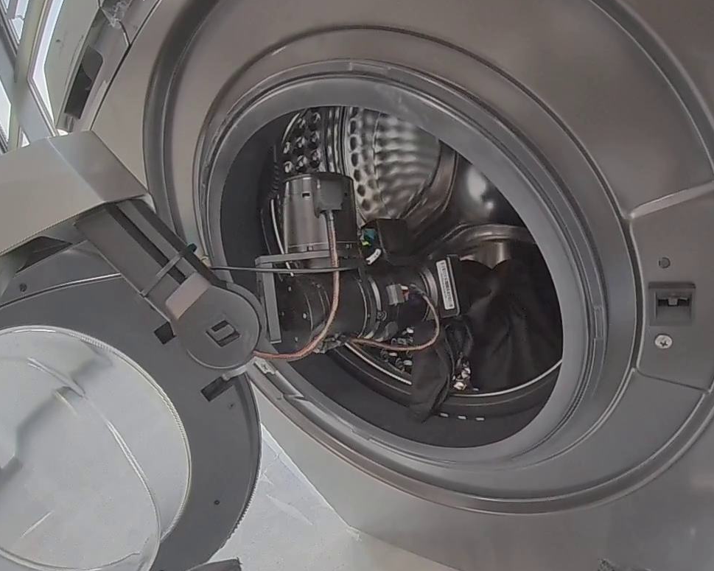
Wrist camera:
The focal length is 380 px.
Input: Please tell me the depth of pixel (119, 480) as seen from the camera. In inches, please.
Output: 11.8
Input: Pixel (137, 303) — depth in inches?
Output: 13.7
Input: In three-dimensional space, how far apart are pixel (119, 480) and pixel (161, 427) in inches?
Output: 2.6
